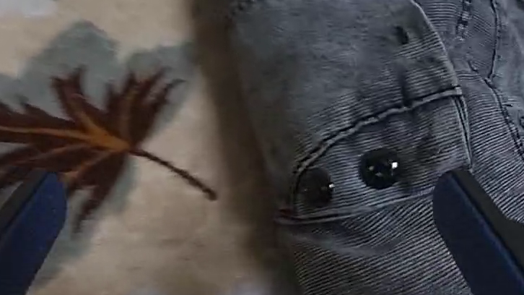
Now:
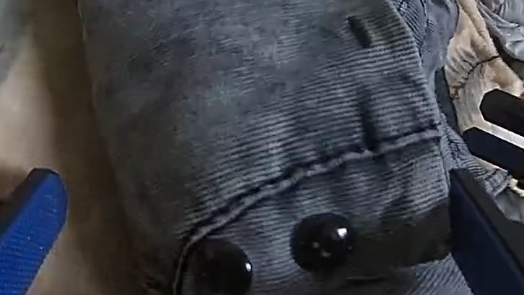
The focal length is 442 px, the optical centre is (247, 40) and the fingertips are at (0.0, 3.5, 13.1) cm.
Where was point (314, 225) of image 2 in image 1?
[372, 156]
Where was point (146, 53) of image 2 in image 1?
[271, 67]
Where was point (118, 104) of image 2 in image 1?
[259, 101]
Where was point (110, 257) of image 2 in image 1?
[256, 206]
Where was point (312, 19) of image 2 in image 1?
[375, 31]
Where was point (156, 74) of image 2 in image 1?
[279, 78]
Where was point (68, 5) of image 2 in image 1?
[224, 47]
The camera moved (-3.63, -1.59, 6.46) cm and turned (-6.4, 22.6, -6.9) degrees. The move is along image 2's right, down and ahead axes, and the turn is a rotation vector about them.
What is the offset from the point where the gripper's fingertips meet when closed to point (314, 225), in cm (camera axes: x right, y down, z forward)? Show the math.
In image 1: (372, 156)
Lens distortion: significant, but it mostly cancels in the depth
Without the rotation = (372, 156) rotated by (6.4, -22.6, 6.9) degrees = (183, 105)
Disparity in x = 183 − 314 = -131 px
Pixels from centre = 183 − 247 = -64 px
Depth = (focal length × move right − pixels from centre × move ahead) ÷ disparity = (442 × (-3.63) − (-64) × 6.46) ÷ (-131) = (-1604.46 − (-413.44)) ÷ (-131) = -1191.02 ÷ (-131) = 9.1 cm
Right of the camera ≈ 1.5 cm
Down from the camera ≈ 4.1 cm
Offset = (right, down, depth) − fingertips = (1.5, 4.1, 9.1) − (0.0, 3.5, 13.1) = (1.5, 0.6, -4.0) cm
Would the fingertips close on that exact spot? maybe
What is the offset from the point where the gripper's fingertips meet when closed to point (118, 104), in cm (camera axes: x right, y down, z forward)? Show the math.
In image 1: (259, 101)
Lens distortion: small
Without the rotation = (259, 101) rotated by (6.4, -22.6, 6.9) degrees = (73, 43)
Disparity in y = 43 − 104 = -61 px
Pixels from centre = 43 − 40 = 3 px
Depth = (focal length × move down − pixels from centre × move ahead) ÷ disparity = (442 × (-1.59) − 3 × 6.46) ÷ (-61) = (-702.78 − 19.38) ÷ (-61) = -722.16 ÷ (-61) = 11.8 cm
Right of the camera ≈ -3.6 cm
Down from the camera ≈ 1.8 cm
Offset = (right, down, depth) − fingertips = (-3.6, 1.8, 11.8) − (0.0, 3.5, 13.1) = (-3.6, -1.7, -1.3) cm
Would the fingertips close on that exact spot? no
